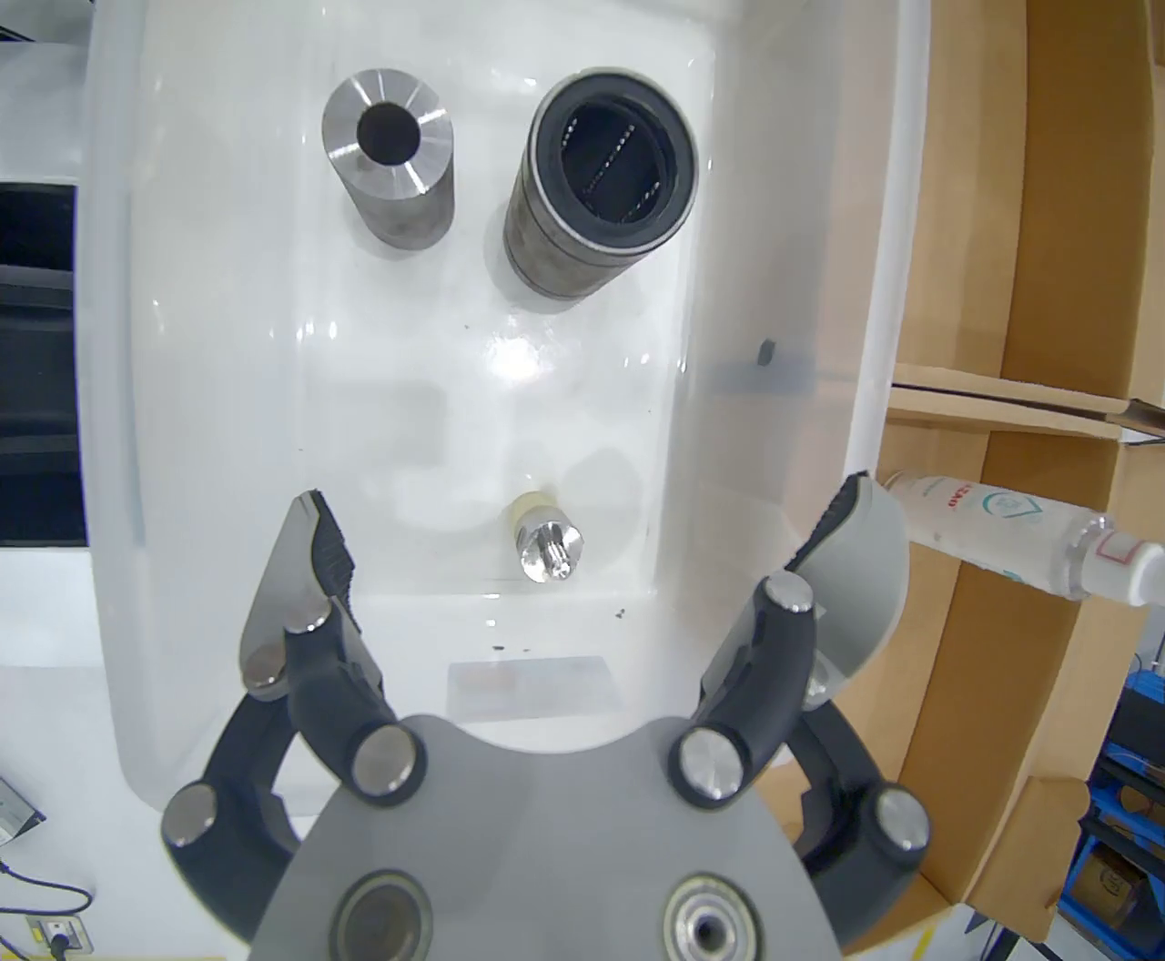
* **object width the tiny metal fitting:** 0.025 meters.
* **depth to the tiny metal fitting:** 0.165 meters.
